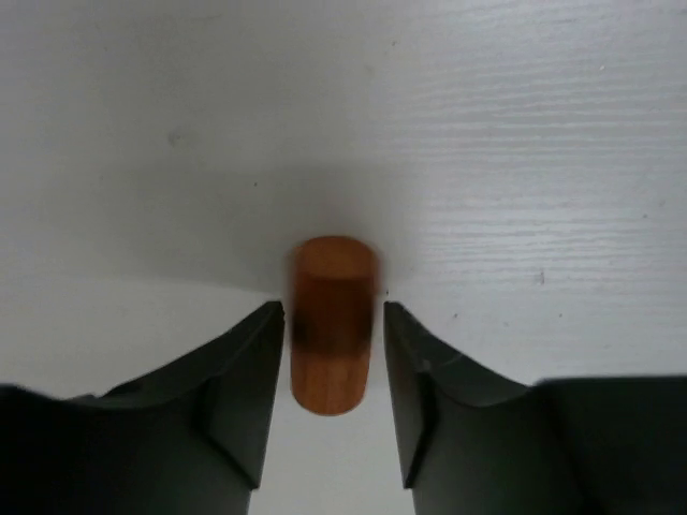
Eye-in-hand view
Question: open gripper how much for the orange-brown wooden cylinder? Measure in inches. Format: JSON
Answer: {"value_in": 1.2}

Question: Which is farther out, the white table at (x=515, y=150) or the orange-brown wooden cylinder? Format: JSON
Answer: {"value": "orange-brown wooden cylinder"}

